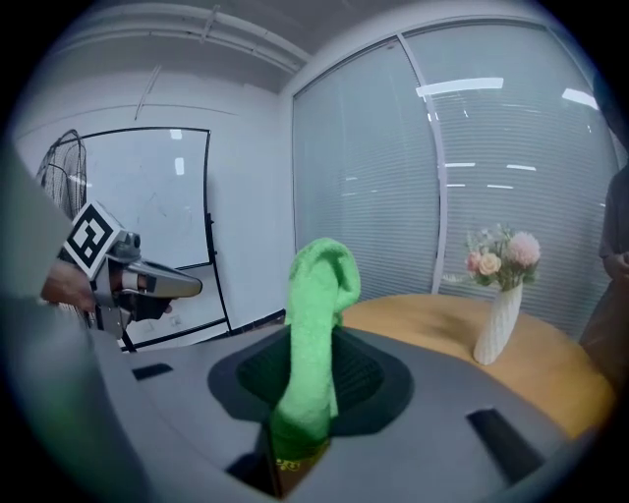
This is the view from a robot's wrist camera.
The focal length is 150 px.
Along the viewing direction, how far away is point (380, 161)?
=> Estimated at 69.7 centimetres.
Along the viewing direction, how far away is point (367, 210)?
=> Estimated at 80.5 centimetres.
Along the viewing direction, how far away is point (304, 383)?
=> Estimated at 8.3 centimetres.
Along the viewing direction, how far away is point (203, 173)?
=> Estimated at 70.8 centimetres.
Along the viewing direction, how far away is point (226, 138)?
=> Estimated at 95.4 centimetres.
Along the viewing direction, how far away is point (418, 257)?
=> Estimated at 64.1 centimetres.
